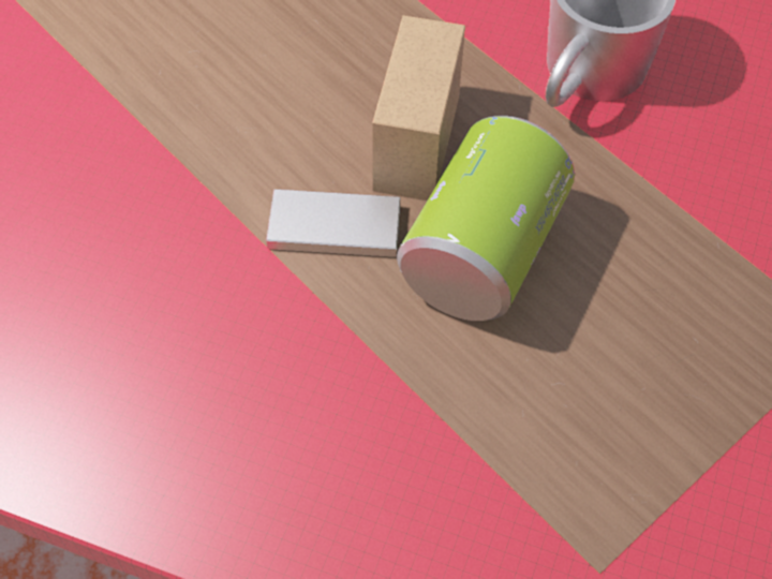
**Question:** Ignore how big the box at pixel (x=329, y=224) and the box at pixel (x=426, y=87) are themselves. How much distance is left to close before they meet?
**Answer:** about 0.8 centimeters

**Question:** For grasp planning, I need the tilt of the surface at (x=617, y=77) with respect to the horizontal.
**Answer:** about 85°

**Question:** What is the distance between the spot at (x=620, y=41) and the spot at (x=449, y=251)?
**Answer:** about 20.6 centimeters

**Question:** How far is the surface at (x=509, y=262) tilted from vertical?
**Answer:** about 38°

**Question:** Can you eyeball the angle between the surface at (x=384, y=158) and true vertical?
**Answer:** about 0°

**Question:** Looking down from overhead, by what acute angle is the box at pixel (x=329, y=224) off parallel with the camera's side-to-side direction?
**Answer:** about 4°

